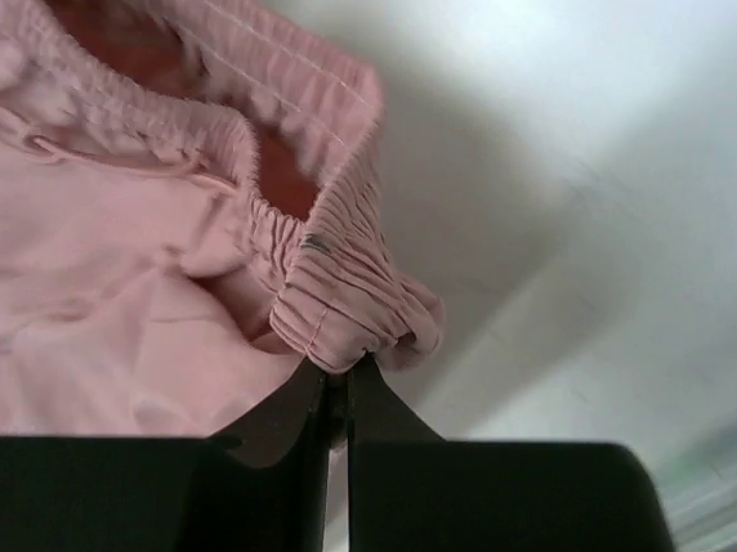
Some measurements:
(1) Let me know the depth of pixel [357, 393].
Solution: 10 centimetres.
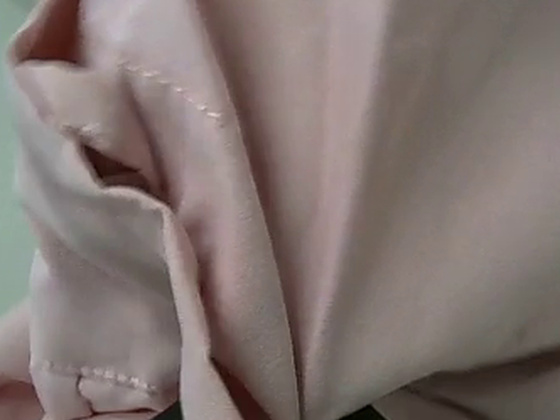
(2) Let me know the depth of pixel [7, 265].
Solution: 76 centimetres.
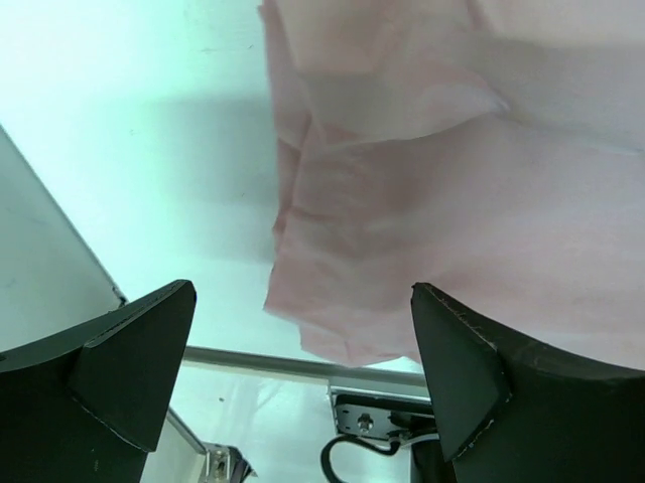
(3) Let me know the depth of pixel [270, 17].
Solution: 14 centimetres.
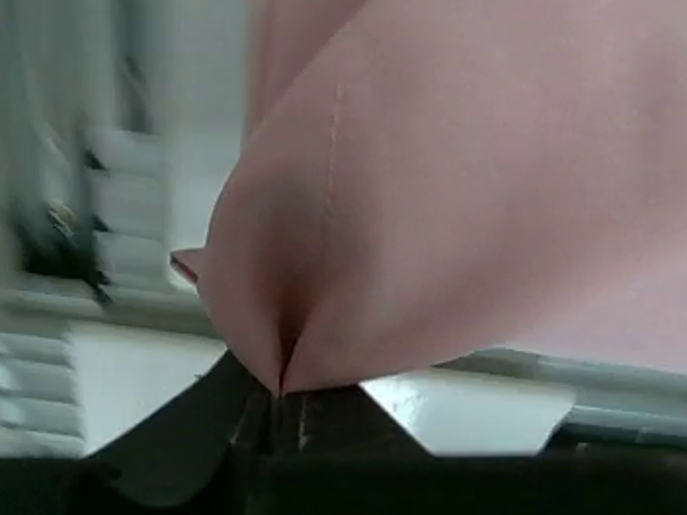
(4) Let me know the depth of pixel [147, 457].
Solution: 8 centimetres.
